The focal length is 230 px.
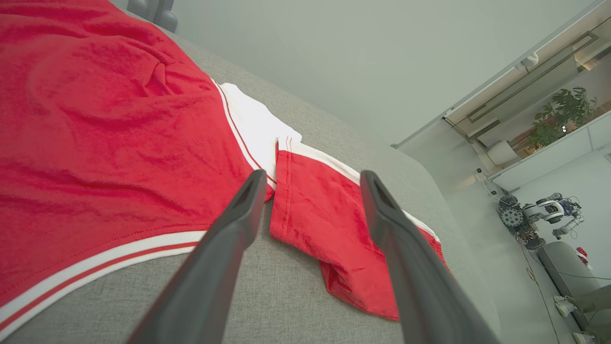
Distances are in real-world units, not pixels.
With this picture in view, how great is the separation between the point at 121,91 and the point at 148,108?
0.083ft

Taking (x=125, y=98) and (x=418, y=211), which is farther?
(x=418, y=211)

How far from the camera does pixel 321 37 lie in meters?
0.60

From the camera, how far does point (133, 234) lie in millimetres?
159

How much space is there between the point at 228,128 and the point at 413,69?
2.173 feet

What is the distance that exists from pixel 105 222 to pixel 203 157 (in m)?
0.09

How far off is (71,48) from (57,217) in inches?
4.91

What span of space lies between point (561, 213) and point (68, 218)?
3207 mm

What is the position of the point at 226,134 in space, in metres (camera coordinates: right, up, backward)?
(-0.078, 0.031, -0.233)

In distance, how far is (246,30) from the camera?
56.7 cm

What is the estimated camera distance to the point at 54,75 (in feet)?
0.49

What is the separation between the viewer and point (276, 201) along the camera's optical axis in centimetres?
22.8

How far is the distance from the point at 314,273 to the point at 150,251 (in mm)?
151

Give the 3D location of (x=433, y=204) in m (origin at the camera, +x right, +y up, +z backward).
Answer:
(0.315, -0.095, -0.571)

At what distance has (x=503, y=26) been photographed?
1.995 ft

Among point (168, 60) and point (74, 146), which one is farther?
point (168, 60)

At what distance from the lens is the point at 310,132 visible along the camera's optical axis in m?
0.38

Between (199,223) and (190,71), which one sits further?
(190,71)

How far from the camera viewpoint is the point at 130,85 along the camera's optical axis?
19.2 cm

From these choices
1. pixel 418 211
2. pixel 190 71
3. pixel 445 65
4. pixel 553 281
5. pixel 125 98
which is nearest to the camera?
pixel 125 98

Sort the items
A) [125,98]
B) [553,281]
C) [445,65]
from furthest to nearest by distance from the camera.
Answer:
[553,281] > [445,65] > [125,98]

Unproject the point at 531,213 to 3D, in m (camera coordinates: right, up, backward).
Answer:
(2.248, -0.477, -2.230)

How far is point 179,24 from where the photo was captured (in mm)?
536
